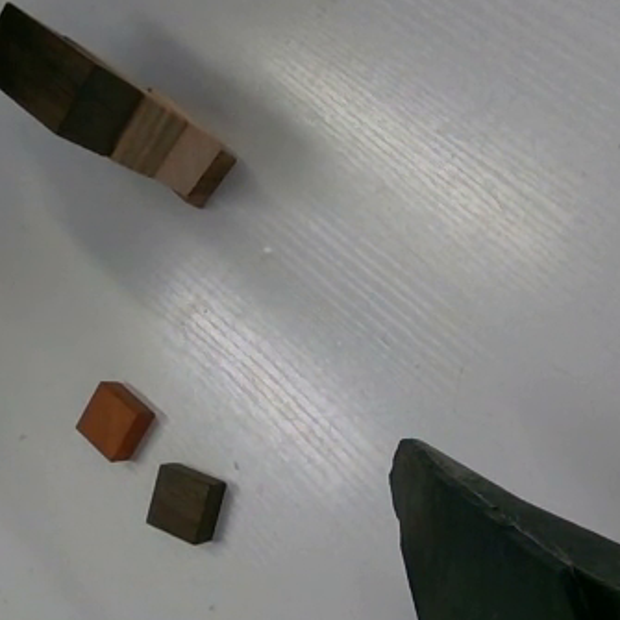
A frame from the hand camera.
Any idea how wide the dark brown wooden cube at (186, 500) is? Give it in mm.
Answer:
32 mm
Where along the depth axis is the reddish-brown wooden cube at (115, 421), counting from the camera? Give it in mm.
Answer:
358 mm
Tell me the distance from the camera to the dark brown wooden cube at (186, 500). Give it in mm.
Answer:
335 mm
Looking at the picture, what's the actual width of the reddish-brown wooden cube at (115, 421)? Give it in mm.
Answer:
33 mm
